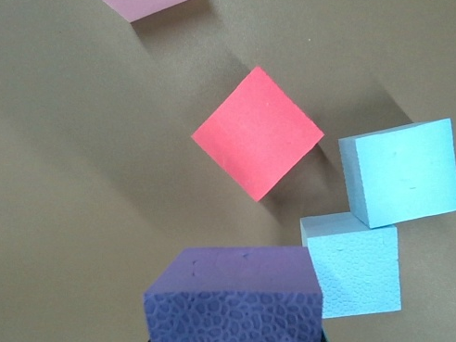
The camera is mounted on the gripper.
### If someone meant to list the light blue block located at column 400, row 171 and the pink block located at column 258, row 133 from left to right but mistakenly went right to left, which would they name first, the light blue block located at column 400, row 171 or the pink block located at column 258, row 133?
the light blue block

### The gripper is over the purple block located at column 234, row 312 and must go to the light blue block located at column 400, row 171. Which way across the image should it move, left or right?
right

